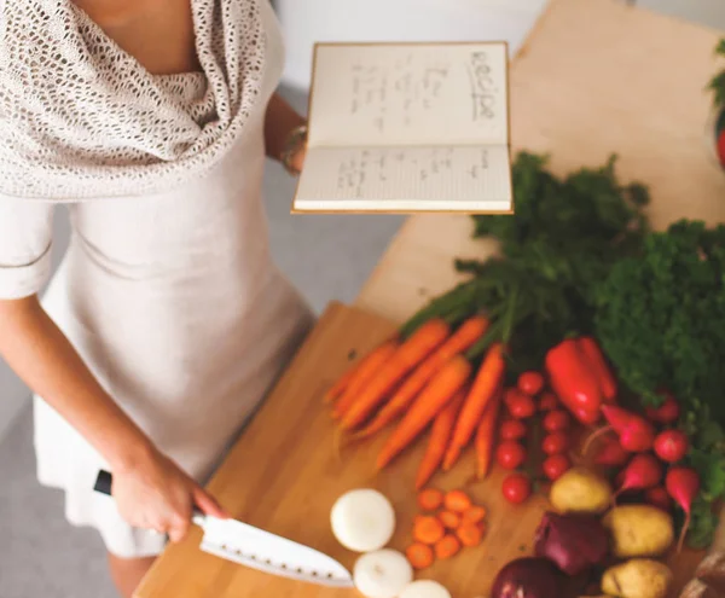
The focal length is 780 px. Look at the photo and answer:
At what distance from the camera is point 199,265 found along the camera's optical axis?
0.96 metres

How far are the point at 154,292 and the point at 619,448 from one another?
23.8 inches

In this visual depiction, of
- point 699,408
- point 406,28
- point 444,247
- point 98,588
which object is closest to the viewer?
point 699,408

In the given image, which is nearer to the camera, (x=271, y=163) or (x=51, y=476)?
(x=51, y=476)

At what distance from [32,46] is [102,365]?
1.65 feet

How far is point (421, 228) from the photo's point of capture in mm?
1234

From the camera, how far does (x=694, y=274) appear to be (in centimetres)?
95

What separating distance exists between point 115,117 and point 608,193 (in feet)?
2.49

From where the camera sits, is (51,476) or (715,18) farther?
(715,18)

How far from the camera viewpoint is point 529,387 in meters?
1.02

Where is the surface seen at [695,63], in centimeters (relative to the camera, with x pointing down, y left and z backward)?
(-43, -60, -141)

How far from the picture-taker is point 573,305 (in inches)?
43.9

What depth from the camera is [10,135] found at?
2.21ft

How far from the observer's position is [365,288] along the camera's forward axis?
1.19 metres

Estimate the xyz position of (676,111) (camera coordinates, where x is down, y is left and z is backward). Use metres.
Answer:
(-0.32, -0.54, -1.34)

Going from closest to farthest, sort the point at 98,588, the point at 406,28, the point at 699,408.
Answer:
1. the point at 699,408
2. the point at 98,588
3. the point at 406,28

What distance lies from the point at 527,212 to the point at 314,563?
0.60 meters

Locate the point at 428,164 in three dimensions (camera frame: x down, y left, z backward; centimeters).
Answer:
(-15, -7, -88)

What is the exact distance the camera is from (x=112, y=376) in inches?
41.0

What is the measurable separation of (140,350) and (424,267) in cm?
44

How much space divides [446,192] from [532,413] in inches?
13.9

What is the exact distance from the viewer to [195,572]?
2.99ft

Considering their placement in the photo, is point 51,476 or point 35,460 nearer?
point 51,476
